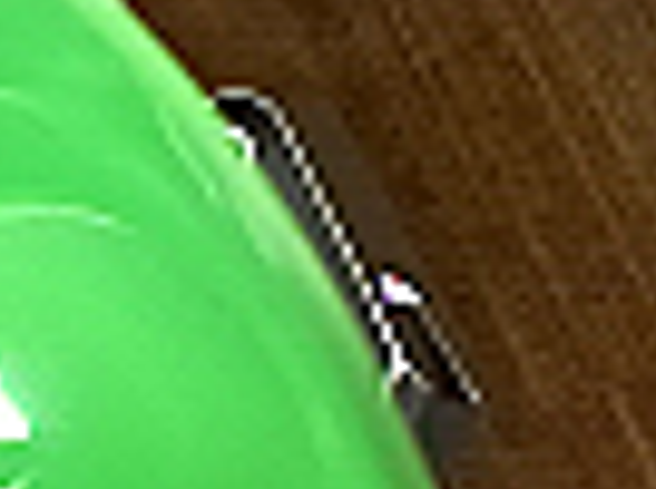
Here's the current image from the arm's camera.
Tell me the distance from the camera to the spot at pixel (279,34). Give it in centimeters. Answer in JSON.
Answer: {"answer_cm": 97.1}
how far away is the spot at pixel (582,220) from the camera in this shot
Give it in centimeters. Answer in JSON.
Answer: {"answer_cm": 90.9}
Tell me how far it is between the spot at pixel (279,34) and the spot at pixel (220,308). Give it in centimeters. Answer in JSON.
Answer: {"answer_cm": 85.1}
How much farther from the camera is the spot at pixel (328,161) than the spot at pixel (34,171)? Give it in centimeters. Answer in JSON.
Answer: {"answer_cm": 55.2}
As seen in the photo, which lies farther from the camera: the spot at pixel (220,308) or the spot at pixel (523,229)? Answer in JSON.
Answer: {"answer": "spot at pixel (523,229)"}
